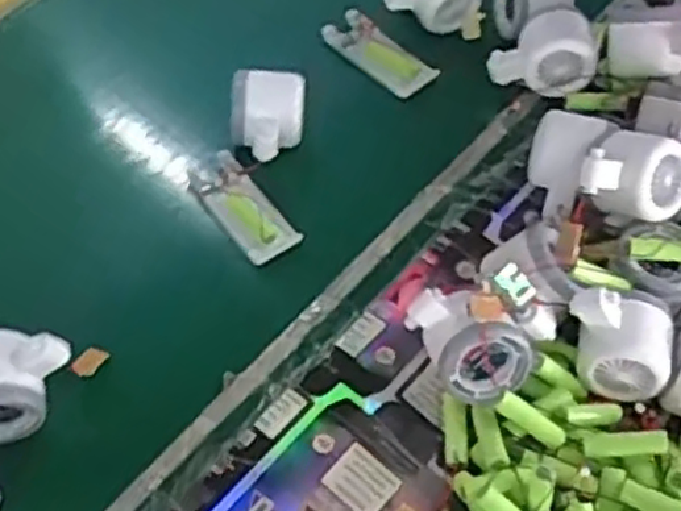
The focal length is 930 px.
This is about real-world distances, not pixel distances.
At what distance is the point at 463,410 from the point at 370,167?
31.0 cm

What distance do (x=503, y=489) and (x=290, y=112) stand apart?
0.326 meters

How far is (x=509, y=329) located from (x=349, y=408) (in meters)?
0.116

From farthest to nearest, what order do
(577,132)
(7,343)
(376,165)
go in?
(376,165)
(577,132)
(7,343)

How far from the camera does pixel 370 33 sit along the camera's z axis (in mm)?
799

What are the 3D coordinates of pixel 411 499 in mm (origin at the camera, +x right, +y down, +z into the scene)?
(44, 152, 578)

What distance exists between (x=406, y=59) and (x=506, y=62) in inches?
3.31

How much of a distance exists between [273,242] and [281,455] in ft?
0.552

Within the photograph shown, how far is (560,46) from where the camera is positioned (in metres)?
0.727

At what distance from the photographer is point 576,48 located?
72.7 cm

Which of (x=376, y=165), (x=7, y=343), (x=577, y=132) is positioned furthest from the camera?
(x=376, y=165)

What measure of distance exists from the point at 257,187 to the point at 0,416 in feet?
0.841

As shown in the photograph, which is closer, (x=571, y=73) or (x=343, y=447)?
(x=343, y=447)

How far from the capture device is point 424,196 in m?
0.708

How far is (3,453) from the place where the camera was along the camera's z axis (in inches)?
23.91

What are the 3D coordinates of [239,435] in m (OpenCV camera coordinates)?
(-0.065, 0.115, 0.593)

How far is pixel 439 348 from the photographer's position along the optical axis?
23.07 inches

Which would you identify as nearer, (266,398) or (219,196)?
(266,398)

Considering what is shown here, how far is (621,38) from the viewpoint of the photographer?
736mm

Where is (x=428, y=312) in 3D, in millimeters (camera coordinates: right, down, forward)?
(55, 36, 577)

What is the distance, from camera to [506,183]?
71.0 cm

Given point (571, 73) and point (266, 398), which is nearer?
point (266, 398)

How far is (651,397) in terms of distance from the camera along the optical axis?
597 mm
